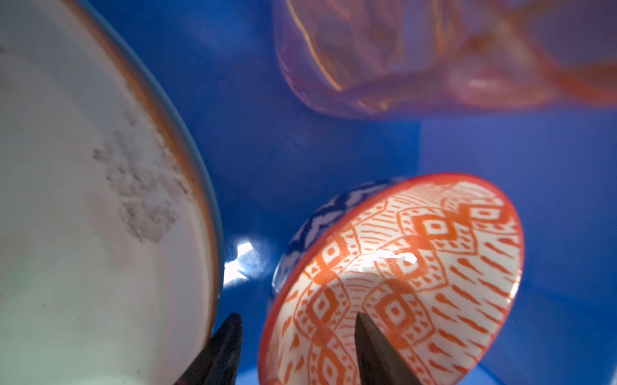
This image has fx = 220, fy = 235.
I need to point straight at the pale green plate at (83, 233). How much left/right, how much up/down (centimetres)? left: 6.8 centimetres, then up: 4.9 centimetres
Is the gripper lined up with the orange-red bowl at (417, 267) to within 5 centimetres? Write 1 for yes and 0 for no. 0
